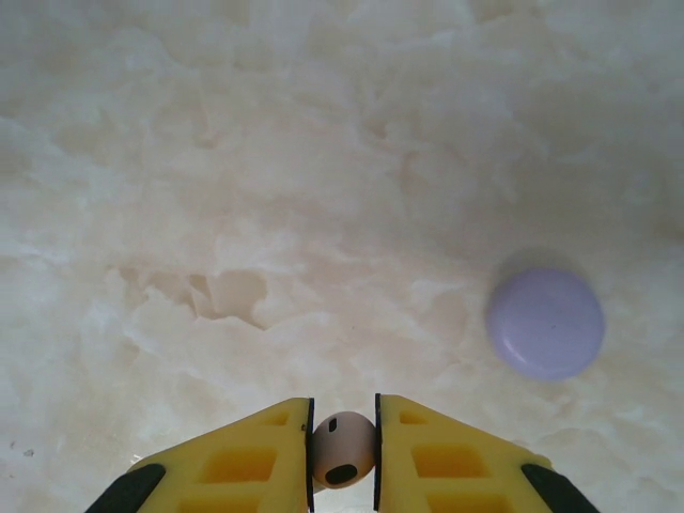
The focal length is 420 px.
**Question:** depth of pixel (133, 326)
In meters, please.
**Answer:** 0.209 meters.

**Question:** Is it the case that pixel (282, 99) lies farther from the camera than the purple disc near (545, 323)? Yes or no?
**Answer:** Yes.

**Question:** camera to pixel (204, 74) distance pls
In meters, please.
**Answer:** 0.215 meters.

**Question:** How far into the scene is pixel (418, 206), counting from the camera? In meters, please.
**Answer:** 0.204 meters.

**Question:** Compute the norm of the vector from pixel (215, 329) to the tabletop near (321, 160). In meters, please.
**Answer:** 0.098 meters.

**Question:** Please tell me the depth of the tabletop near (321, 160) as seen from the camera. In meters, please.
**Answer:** 0.208 meters.

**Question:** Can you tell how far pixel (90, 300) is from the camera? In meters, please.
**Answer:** 0.211 meters.

